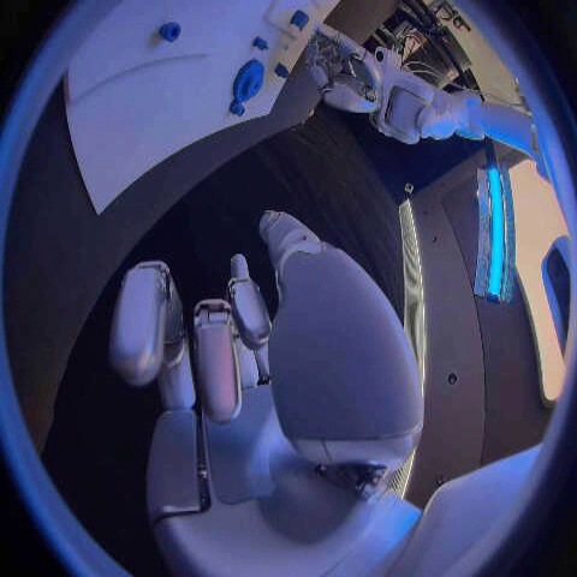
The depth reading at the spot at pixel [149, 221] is 217 mm.
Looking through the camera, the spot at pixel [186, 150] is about 192 mm away.
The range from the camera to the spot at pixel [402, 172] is 2096 mm.
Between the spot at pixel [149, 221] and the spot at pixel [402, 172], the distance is 3335 mm.
